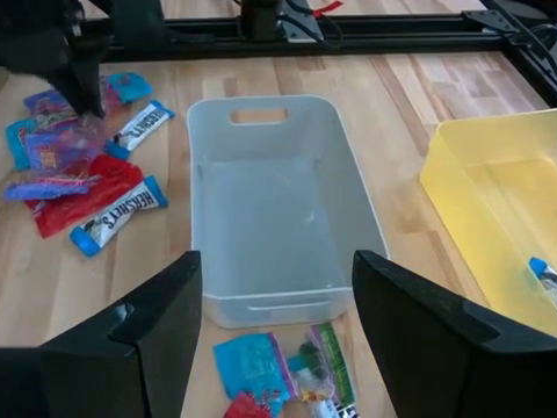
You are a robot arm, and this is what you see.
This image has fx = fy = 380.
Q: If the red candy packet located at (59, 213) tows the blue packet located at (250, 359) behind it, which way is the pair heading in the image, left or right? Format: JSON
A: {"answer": "left"}
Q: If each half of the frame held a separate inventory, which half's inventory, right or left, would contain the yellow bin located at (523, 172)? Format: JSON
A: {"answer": "right"}
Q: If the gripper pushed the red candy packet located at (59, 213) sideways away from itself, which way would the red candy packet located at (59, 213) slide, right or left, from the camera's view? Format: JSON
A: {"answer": "left"}
